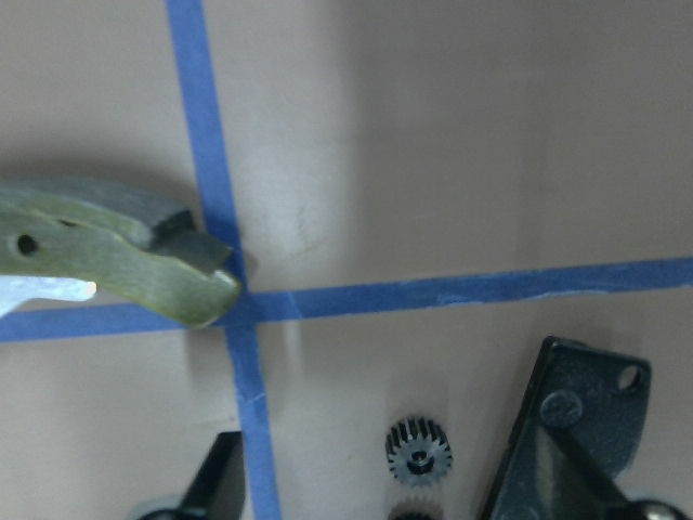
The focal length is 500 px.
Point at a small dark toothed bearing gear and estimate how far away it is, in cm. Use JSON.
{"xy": [419, 457], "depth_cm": 17.2}
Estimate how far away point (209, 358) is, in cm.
16.6
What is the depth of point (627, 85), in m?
0.15
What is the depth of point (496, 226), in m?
0.16
